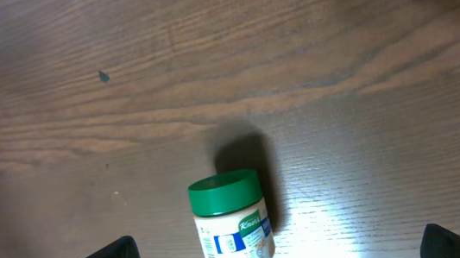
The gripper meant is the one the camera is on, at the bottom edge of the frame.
**aligned with the jar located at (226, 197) within 4 centimeters?**
no

**Would the hand remain short of the jar following a 20 centimeters forward move along its axis?**
no

